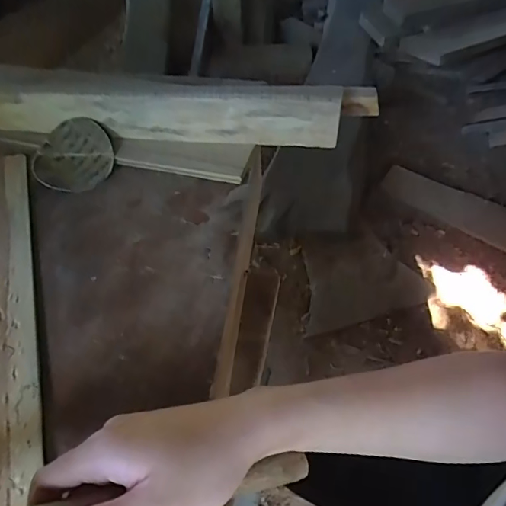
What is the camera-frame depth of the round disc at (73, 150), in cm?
50.7
